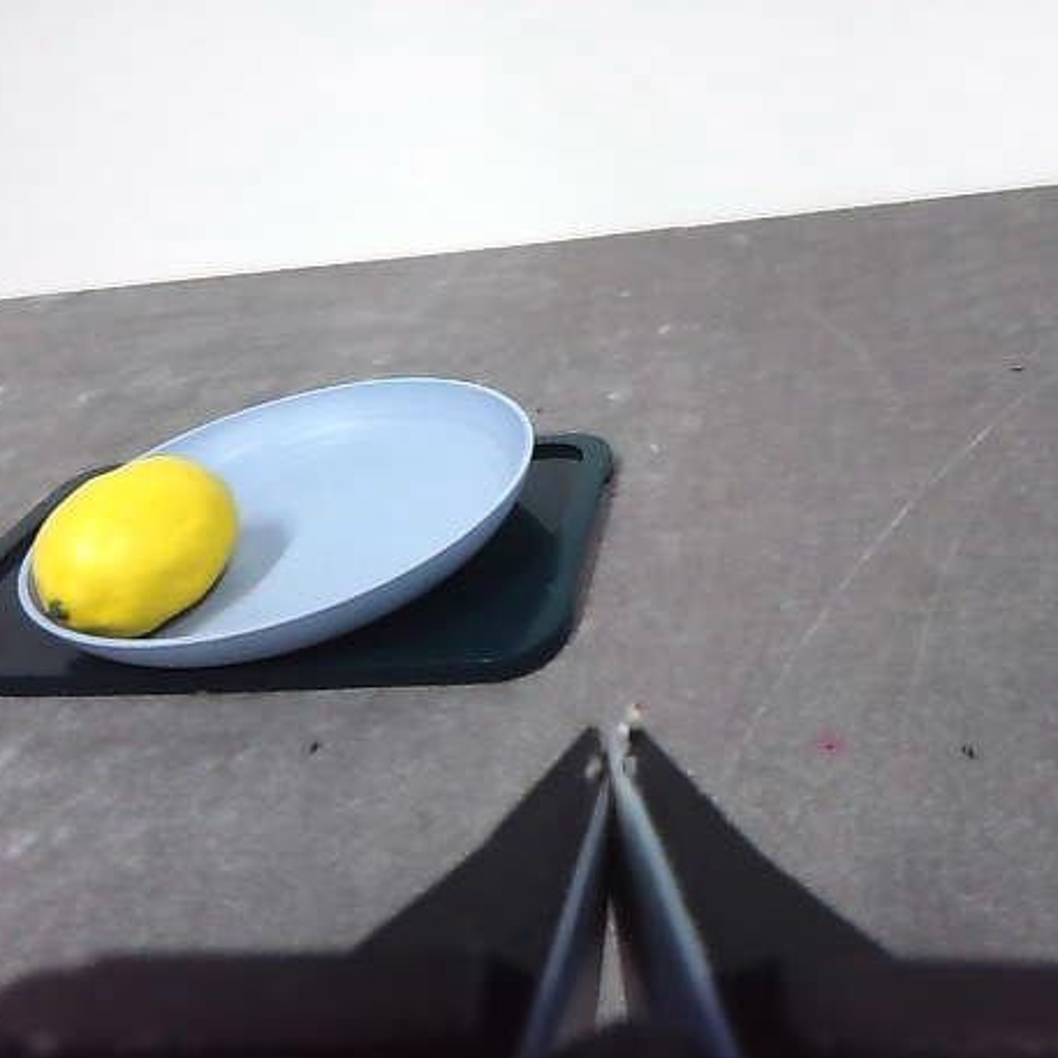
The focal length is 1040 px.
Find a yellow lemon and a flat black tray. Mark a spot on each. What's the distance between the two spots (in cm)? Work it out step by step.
Yellow lemon: at (133, 540), depth ≈ 35.5 cm
Flat black tray: at (526, 610), depth ≈ 36.9 cm
Gap in the image plane ≈ 13.4 cm
Depth gap = 36.9 - 35.5 = 1.4 cm
Total distance = √(gap in the image plane² + depth gap²) = √(13.4² + 1.4²) = 13.5 cm
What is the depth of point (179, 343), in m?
0.695
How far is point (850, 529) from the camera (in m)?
0.391
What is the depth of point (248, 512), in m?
0.443
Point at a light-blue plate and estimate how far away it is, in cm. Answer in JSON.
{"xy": [376, 487], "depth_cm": 44.5}
